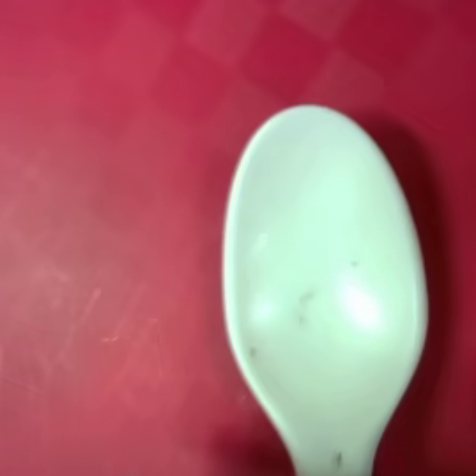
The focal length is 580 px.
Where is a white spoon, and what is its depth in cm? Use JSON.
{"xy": [322, 298], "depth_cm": 9.2}
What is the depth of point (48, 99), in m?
0.111
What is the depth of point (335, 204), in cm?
9.1
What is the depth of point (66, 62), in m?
0.110
